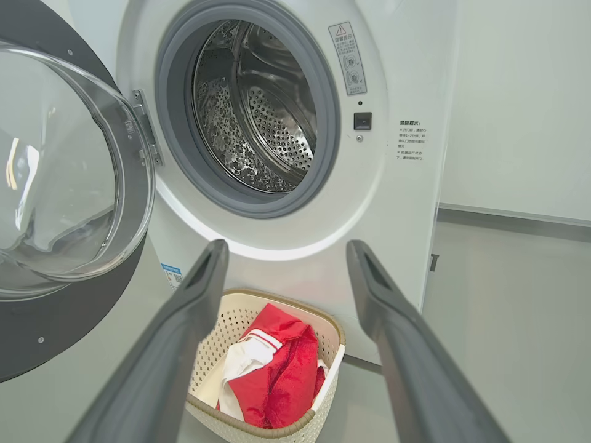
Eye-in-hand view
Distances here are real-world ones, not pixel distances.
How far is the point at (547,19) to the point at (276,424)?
41.8 inches

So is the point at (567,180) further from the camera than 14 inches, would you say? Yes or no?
yes

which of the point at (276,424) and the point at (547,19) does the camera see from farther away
the point at (547,19)

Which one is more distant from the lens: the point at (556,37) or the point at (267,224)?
the point at (556,37)

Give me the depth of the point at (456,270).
35.1 inches

